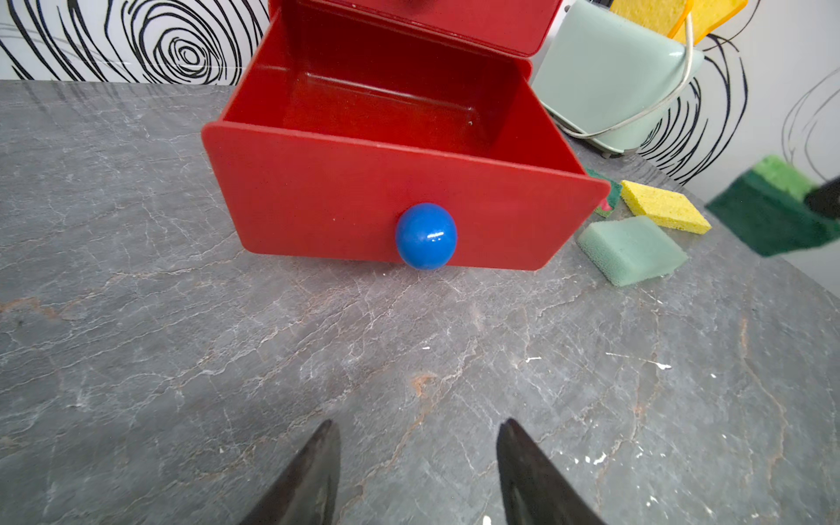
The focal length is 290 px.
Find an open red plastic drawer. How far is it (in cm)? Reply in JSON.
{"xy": [409, 191], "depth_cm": 13.7}
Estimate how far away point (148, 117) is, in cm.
31.3
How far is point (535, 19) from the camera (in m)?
0.184
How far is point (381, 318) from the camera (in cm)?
23.3
